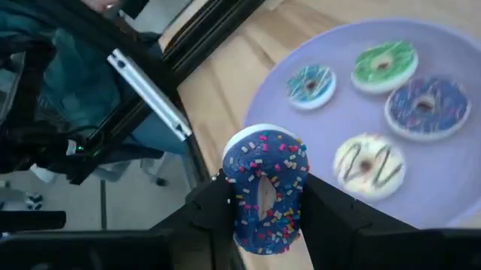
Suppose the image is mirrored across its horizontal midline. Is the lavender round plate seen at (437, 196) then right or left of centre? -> Right.
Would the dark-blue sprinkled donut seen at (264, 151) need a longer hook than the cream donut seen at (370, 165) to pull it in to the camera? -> No.
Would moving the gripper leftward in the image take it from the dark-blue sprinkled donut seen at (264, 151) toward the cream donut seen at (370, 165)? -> No.
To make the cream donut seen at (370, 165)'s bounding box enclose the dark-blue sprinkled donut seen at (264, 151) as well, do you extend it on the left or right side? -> Left.
